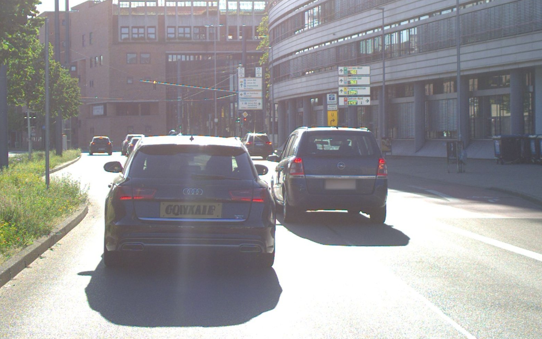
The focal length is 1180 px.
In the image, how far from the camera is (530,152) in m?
53.0

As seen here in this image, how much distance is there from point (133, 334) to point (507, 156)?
45838 mm

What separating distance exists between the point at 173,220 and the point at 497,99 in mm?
58444

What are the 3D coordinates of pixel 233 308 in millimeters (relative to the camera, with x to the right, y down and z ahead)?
(-332, 1240, 10604)

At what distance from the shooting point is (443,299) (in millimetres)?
11447

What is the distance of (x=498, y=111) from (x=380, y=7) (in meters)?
15.7

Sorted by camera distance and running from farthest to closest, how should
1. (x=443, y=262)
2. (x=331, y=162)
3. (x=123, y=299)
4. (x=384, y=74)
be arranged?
(x=384, y=74)
(x=331, y=162)
(x=443, y=262)
(x=123, y=299)

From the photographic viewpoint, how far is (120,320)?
9821mm

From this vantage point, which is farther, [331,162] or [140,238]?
[331,162]

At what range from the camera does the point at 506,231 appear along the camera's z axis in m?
19.8

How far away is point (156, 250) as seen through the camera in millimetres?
11564

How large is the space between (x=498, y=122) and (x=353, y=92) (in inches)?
392

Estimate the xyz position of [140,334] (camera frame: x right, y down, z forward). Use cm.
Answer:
(-102, 128, 923)

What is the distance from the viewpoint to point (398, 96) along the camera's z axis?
7192 cm

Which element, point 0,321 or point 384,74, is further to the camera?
point 384,74

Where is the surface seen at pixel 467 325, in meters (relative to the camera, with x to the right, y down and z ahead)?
(1.63, 1.28, 9.88)

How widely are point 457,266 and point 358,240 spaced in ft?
11.5

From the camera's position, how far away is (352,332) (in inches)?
370

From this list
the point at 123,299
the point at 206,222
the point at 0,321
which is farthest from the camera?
the point at 206,222

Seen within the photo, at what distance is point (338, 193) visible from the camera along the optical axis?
18937 millimetres

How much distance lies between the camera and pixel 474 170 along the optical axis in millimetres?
47708

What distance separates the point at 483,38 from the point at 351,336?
164 ft

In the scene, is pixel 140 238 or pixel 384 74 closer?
pixel 140 238
